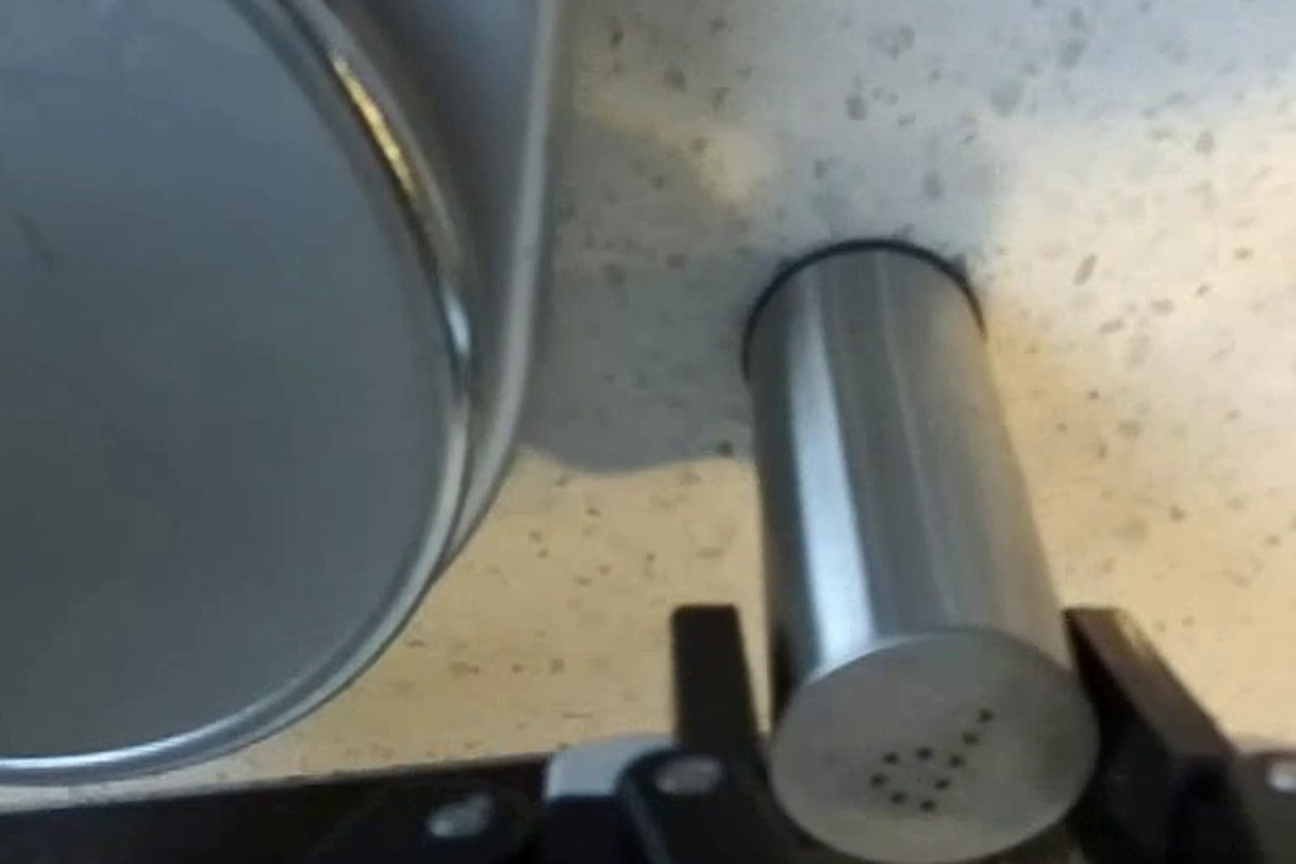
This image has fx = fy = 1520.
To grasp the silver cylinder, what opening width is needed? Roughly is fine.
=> About 3 cm
